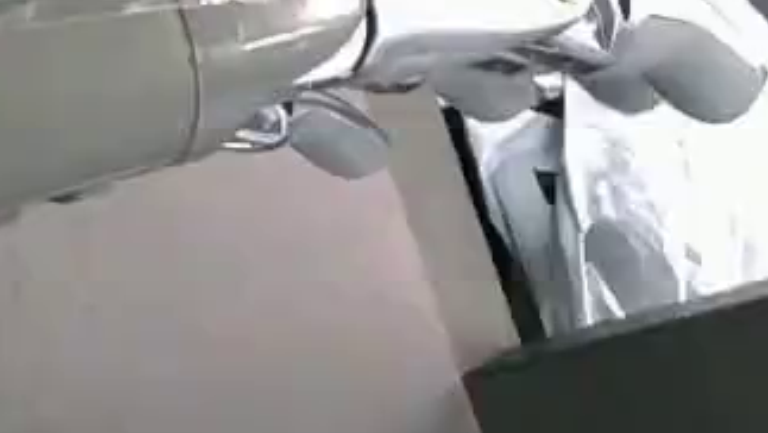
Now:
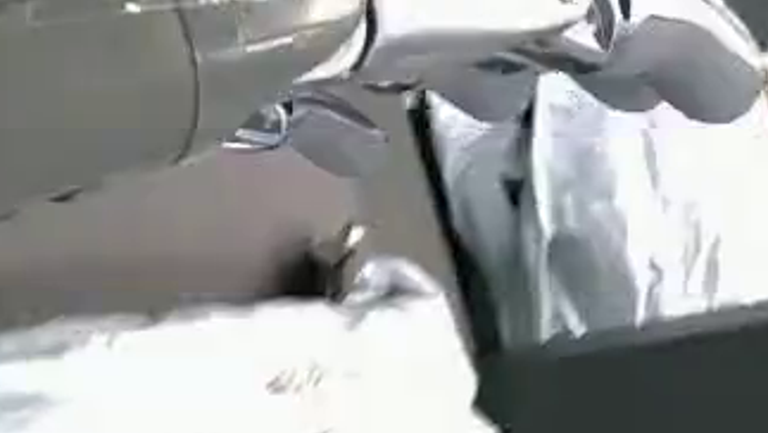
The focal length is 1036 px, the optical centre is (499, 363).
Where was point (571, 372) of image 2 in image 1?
[620, 350]
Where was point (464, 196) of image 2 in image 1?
[500, 192]
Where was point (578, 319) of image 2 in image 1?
[621, 305]
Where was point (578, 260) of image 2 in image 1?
[618, 250]
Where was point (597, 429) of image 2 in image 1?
[649, 406]
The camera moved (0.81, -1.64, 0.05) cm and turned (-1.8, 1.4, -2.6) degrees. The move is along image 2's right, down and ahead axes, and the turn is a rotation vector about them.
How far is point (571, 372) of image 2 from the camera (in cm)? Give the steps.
In image 1: (620, 350)
Lens distortion: small
Without the rotation = (620, 350) rotated by (1.8, -1.4, 2.6) degrees = (596, 322)
Parallax in y = 322 − 372 = -50 px
Pixels from centre = 322 − 363 = -41 px
Depth = (focal length × move down − pixels from centre × move ahead) / parallax = (1036 × (-1.64) − (-41) × 0.05) / (-50) = (-1699.04 − (-2.05)) / (-50) = -1696.99 / (-50) = 33.9 cm
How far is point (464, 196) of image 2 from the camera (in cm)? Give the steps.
In image 1: (500, 192)
Lens distortion: small
Without the rotation = (500, 192) rotated by (1.8, -1.4, 2.6) degrees = (483, 158)
Parallax in y = 158 − 196 = -38 px
Pixels from centre = 158 − 363 = -205 px
Depth = (focal length × move down − pixels from centre × move ahead) / parallax = (1036 × (-1.64) − (-205) × 0.05) / (-38) = (-1699.04 − (-10.25)) / (-38) = -1688.79 / (-38) = 44.4 cm
